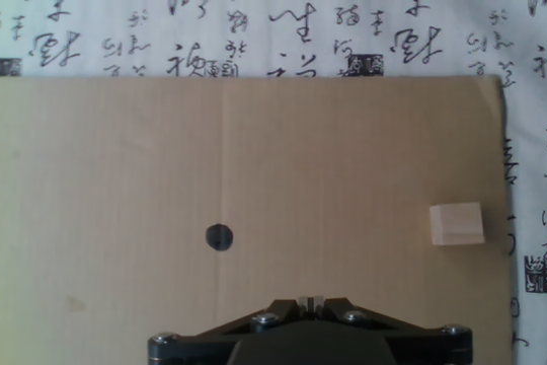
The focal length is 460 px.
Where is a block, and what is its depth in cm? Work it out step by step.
Position in the image: (456, 221)
Opposite edges: (430, 226), (481, 222)
Apparent size = √((481 - 430)² + (226 - 222)²) = 51 px
True size ≈ 3.7 cm
Distance from the camera = focal length · true size / apparent size = 460 · 3.7 / 51 = 33.4 cm
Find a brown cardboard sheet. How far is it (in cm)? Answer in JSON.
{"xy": [314, 162], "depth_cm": 36.7}
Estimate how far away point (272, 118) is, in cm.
37.2
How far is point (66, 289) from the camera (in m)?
0.36
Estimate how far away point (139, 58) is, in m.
0.39
